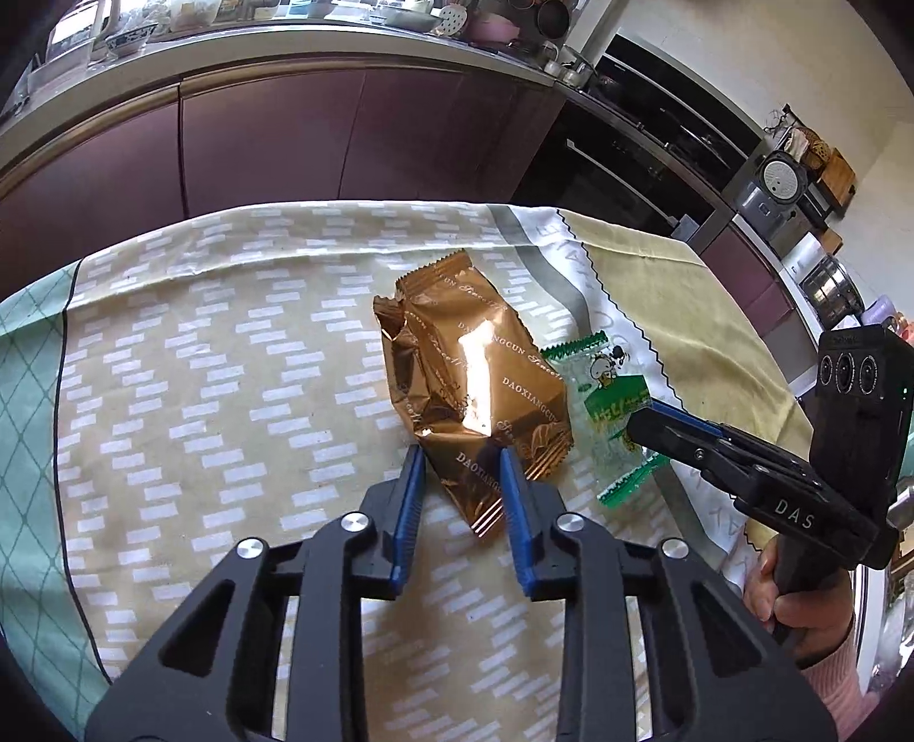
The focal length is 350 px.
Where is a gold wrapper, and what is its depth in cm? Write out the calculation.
Location: (471, 382)
Opposite edges: (409, 427), (535, 346)
Size in the image = sqrt((535 - 409)^2 + (427 - 346)^2) = 150 px
True size ≈ 5.8 cm
Depth = focal length * true size / size in the image = 350 * 5.8 / 150 = 13.5 cm
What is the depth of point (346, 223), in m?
0.178
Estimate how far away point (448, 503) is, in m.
0.122
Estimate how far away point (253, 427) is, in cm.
11.2
